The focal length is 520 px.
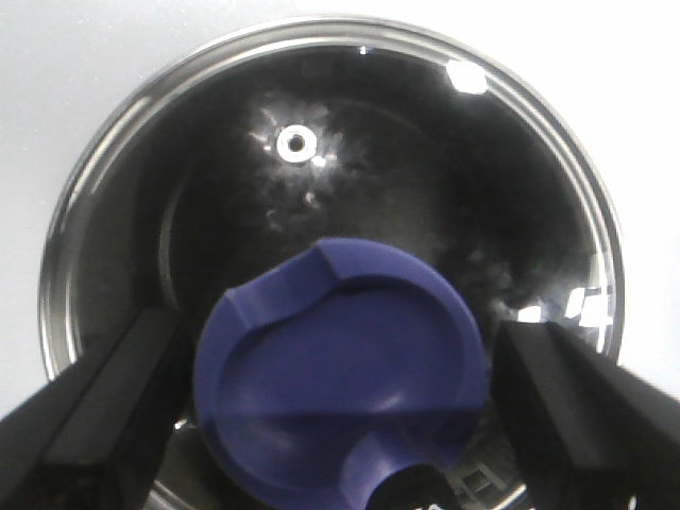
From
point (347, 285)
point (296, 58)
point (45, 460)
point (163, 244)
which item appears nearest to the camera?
point (45, 460)

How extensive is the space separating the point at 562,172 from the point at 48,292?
0.15 metres

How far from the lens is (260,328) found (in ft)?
0.35

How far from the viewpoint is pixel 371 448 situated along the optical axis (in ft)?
0.36

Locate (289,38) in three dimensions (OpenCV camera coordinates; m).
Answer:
(-0.015, -0.055, 0.149)

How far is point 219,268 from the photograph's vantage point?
24.1 centimetres

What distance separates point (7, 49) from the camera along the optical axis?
231mm

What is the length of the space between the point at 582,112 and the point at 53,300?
228 mm

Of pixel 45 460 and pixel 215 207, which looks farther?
pixel 215 207

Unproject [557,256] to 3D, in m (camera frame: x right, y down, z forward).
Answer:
(0.072, 0.008, 0.175)

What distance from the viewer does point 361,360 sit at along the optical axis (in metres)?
0.11

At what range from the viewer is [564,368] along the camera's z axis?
0.302 ft

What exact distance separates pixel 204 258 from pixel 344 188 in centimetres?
7.2

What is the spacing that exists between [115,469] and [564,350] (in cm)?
7.6

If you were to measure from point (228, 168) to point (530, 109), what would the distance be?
0.431 feet

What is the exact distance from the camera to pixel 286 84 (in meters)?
0.18

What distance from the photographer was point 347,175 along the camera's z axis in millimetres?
238

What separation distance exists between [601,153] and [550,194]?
0.11 meters

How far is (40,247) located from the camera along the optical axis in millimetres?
243

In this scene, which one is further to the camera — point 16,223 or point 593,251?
point 16,223

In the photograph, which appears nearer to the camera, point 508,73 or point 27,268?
point 508,73

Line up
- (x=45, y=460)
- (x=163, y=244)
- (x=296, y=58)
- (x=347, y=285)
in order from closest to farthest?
(x=45, y=460), (x=347, y=285), (x=296, y=58), (x=163, y=244)

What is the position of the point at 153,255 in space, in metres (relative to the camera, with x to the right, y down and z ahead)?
(-0.079, 0.010, 0.221)
